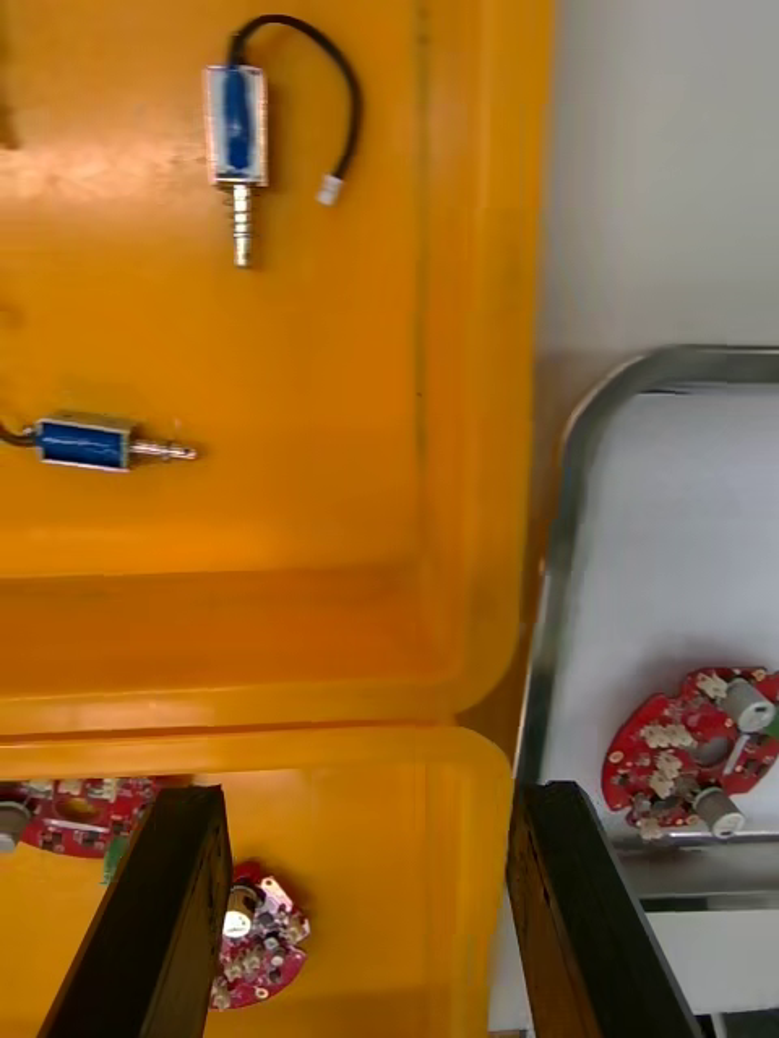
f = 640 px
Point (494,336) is 6.7 centimeters above the table.
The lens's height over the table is 22.3 centimeters.
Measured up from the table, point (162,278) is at 0.0 centimeters.
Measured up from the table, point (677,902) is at 2.8 centimeters.
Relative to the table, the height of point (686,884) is 2.4 centimeters.
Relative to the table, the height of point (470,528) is 6.6 centimeters.
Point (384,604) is 2.4 centimeters above the table.
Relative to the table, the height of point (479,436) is 6.7 centimeters.
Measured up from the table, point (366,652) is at 5.1 centimeters.
